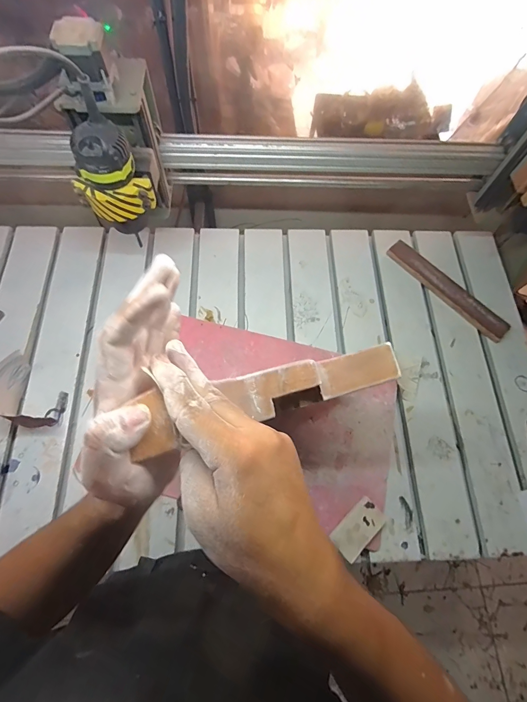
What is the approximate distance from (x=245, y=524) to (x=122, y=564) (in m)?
0.495

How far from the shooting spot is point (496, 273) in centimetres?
77.5

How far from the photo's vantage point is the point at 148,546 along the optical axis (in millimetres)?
565

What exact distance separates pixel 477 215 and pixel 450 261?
0.377 feet

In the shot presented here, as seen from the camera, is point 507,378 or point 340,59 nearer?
point 507,378

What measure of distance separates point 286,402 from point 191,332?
1.147ft

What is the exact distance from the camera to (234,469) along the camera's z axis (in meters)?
0.189

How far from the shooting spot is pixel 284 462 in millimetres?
208

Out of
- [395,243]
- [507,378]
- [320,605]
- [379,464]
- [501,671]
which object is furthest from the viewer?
[501,671]

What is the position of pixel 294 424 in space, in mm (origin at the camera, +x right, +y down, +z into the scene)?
(58, 138, 645)

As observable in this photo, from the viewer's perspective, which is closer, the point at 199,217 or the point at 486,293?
the point at 486,293

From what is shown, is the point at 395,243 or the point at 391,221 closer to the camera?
the point at 395,243

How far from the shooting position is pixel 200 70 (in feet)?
2.729

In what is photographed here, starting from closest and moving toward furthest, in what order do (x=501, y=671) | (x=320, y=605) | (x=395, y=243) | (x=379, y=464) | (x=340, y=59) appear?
1. (x=320, y=605)
2. (x=379, y=464)
3. (x=395, y=243)
4. (x=501, y=671)
5. (x=340, y=59)

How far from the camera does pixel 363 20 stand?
1.907m

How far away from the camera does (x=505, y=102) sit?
780 millimetres

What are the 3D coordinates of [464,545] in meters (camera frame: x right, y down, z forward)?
(0.344, 0.332, 0.586)

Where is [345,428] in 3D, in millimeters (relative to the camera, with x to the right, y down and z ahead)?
(152, 144, 639)

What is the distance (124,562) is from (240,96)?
1.052 meters

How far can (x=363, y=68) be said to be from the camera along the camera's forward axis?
202.8cm

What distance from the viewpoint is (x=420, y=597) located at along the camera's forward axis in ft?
3.988

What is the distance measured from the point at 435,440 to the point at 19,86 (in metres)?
0.943

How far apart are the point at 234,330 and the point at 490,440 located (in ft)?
1.774
